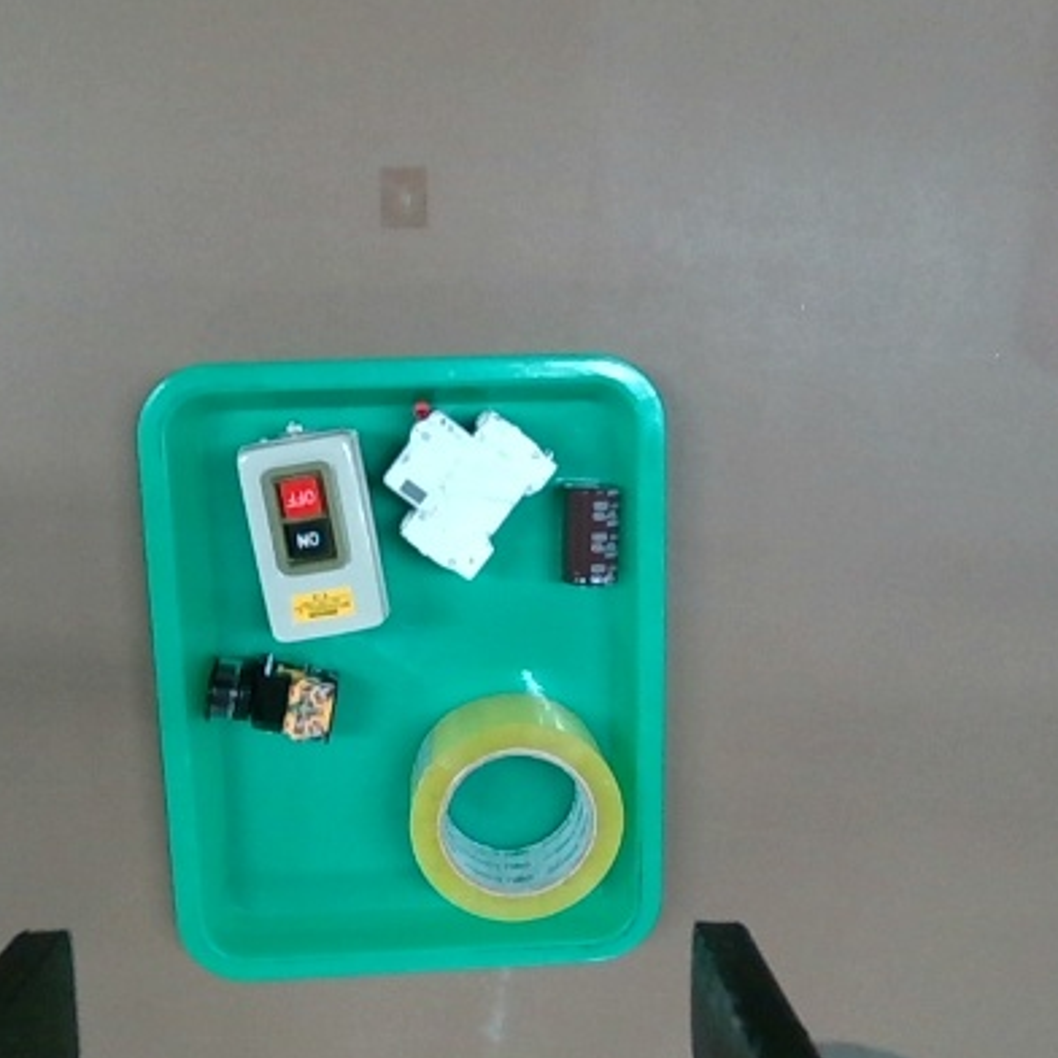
Prompt: Which of the two, the green tray at (298, 878) or the tape, is wider in reality?
Response: green tray

Prompt: Which way, left or right, should the tape be dragged across the image to reach the green tray at (298, 878)?
Response: left

